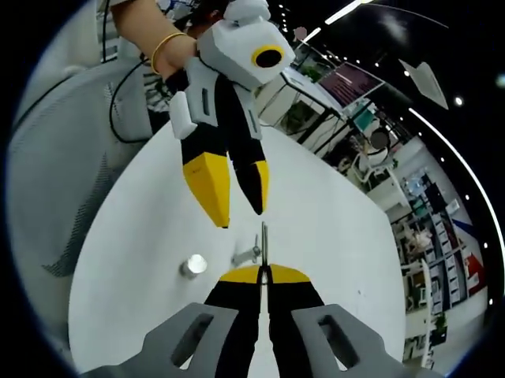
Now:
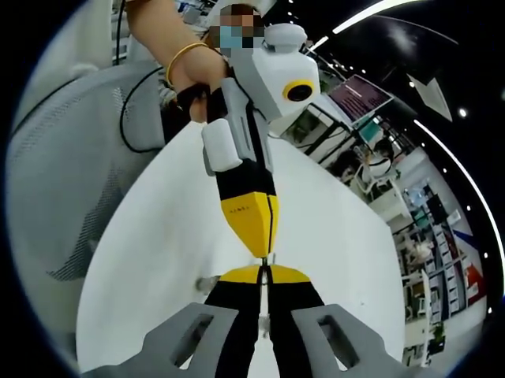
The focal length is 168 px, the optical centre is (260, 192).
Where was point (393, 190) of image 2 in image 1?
[390, 180]
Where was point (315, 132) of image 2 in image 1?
[308, 122]
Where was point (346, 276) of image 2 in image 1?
[341, 263]
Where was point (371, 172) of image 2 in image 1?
[368, 162]
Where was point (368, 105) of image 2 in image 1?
[359, 91]
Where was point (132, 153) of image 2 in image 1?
[121, 144]
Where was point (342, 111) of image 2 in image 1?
[332, 97]
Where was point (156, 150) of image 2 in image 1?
[144, 140]
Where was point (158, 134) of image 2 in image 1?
[145, 125]
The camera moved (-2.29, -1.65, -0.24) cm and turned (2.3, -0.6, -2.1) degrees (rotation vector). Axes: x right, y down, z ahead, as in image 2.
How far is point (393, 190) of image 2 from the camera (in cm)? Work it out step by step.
In image 1: (390, 180)
Lens distortion: too large to triangulate
Depth by eye ≈ 259.5 cm
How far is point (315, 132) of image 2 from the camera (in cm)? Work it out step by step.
In image 1: (308, 122)
Lens distortion: too large to triangulate
Depth by eye ≈ 208.6 cm
